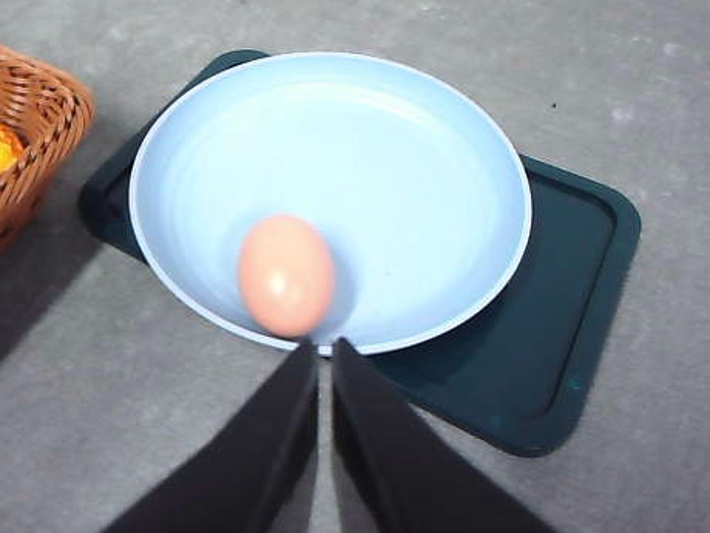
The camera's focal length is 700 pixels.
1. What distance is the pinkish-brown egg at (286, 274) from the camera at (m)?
Approximately 0.30 metres.
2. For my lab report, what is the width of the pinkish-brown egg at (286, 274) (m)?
Approximately 0.04 metres.
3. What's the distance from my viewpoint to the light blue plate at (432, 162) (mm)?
Approximately 388 millimetres.
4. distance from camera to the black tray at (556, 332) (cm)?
Approximately 33 centimetres.
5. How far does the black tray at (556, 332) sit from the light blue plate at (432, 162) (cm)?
Approximately 11 centimetres.
